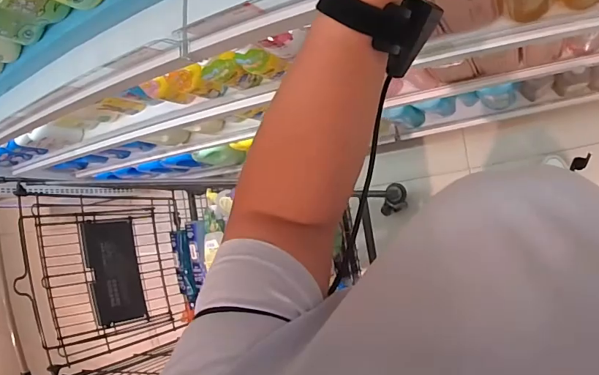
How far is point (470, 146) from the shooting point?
1301 millimetres

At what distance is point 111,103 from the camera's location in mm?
896

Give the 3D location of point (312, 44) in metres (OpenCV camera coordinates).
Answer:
(0.007, -0.099, 0.306)

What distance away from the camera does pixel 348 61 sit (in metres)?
0.297

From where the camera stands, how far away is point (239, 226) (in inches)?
13.55

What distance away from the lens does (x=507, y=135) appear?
4.175ft

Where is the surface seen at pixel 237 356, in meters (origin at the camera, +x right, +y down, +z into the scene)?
(-0.040, 0.096, 0.247)

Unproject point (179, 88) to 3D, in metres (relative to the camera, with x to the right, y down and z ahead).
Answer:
(-0.230, -0.173, 0.809)

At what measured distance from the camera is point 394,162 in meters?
1.377

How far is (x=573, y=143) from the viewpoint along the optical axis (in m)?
1.182

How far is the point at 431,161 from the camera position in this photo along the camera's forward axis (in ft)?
4.459

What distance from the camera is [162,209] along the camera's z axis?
1.250 meters
